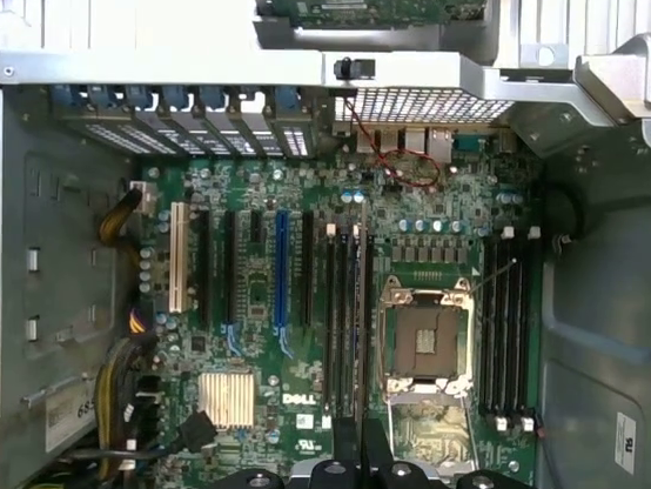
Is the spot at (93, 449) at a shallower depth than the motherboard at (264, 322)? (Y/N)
Y.

